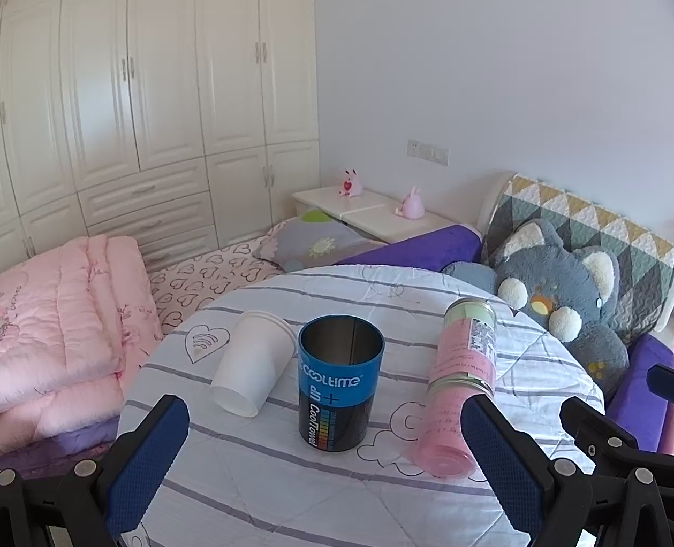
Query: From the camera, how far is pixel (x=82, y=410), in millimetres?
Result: about 548 millimetres
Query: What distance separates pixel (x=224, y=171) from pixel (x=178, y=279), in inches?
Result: about 31.7 inches
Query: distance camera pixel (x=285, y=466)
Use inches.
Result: about 9.7 inches
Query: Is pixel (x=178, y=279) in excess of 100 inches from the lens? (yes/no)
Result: no
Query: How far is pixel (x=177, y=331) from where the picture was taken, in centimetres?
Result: about 40.5 centimetres
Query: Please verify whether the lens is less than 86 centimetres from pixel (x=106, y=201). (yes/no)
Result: no
